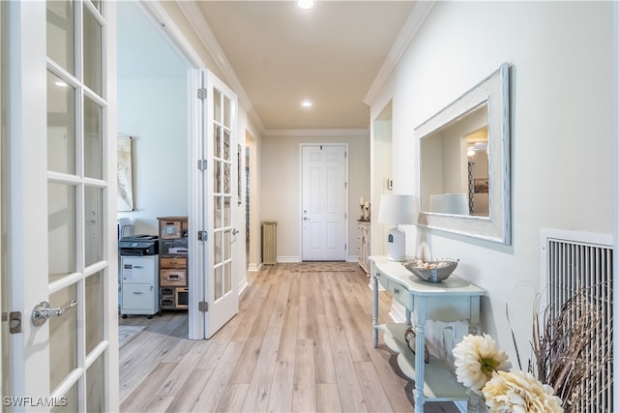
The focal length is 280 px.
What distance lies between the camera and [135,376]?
6.41 ft

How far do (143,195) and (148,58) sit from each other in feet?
4.98

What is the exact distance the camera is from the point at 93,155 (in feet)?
3.80

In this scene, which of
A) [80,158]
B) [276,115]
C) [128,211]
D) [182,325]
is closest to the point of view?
[80,158]

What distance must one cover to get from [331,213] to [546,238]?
471 centimetres

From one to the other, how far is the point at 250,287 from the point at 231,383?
2221mm

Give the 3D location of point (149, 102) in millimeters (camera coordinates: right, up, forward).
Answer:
(-1921, 1253, 3348)

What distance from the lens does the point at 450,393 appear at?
1.48 metres

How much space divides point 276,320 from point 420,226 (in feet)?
5.67

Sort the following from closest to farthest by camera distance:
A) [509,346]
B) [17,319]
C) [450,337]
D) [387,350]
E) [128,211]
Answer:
[17,319]
[509,346]
[450,337]
[387,350]
[128,211]

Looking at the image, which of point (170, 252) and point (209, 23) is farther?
point (170, 252)

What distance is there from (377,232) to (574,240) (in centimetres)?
305

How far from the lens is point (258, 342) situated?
2426 mm

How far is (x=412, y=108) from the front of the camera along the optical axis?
2.42 metres

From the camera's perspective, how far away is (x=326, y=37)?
2508mm

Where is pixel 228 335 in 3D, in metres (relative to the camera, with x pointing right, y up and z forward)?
(-0.75, -1.19, 2.58)

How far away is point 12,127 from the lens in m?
0.78

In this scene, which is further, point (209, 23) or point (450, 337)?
point (209, 23)

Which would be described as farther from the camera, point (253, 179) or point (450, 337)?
point (253, 179)

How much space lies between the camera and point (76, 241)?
1.05 meters

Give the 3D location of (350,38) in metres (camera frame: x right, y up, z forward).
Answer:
(0.37, 1.53, 2.54)

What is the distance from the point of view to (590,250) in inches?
35.0

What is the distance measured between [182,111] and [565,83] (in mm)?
3469
